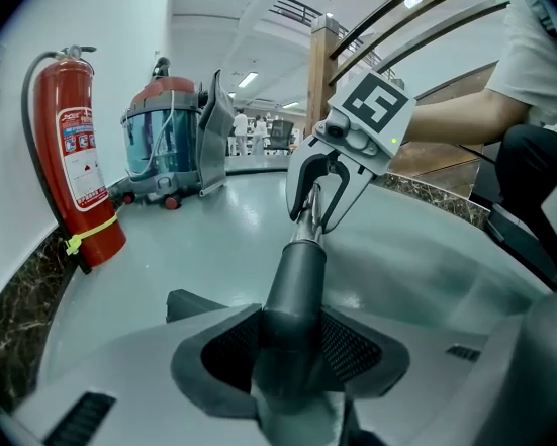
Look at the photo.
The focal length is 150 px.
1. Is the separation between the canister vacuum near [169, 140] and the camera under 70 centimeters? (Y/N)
Y
